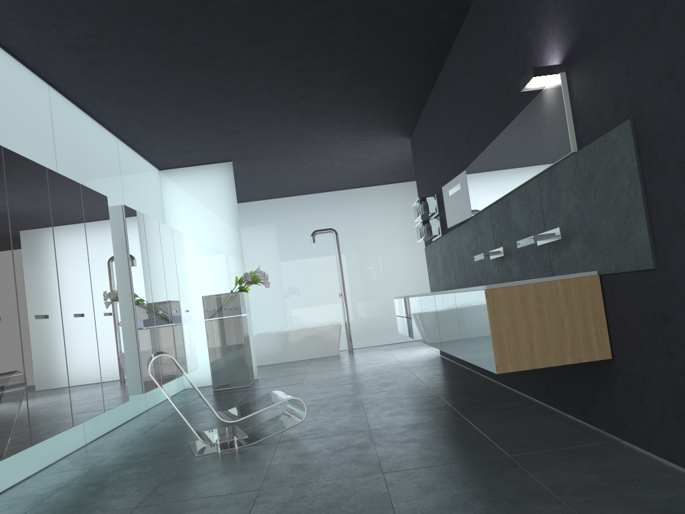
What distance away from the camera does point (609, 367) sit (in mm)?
3798

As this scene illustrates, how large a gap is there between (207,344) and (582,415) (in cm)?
703

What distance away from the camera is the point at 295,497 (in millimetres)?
3468

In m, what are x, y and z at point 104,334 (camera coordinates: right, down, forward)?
(-2.35, 0.64, 5.86)

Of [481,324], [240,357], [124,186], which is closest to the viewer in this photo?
[481,324]

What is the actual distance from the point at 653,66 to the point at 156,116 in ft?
20.4

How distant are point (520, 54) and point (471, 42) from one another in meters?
1.42

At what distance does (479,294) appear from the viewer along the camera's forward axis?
153 inches

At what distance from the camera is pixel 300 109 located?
8.09m

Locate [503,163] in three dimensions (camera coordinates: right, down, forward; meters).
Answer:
(1.43, -0.95, 5.28)

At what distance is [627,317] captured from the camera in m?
3.47

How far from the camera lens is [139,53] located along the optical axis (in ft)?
19.1

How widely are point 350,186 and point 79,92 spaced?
793 centimetres

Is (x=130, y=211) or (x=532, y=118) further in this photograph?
(x=130, y=211)

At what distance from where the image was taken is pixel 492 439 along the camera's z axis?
4.20m

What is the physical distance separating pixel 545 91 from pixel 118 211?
496cm

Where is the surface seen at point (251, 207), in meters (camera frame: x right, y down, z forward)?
(-2.15, -1.49, 14.08)

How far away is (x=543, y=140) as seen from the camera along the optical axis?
4.29m

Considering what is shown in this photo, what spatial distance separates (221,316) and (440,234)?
11.9 feet

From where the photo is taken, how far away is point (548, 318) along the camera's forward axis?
12.2 feet

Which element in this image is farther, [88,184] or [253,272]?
[253,272]

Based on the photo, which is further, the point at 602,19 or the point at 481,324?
the point at 481,324

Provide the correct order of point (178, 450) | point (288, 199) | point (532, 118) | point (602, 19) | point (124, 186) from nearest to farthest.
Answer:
1. point (602, 19)
2. point (532, 118)
3. point (178, 450)
4. point (124, 186)
5. point (288, 199)
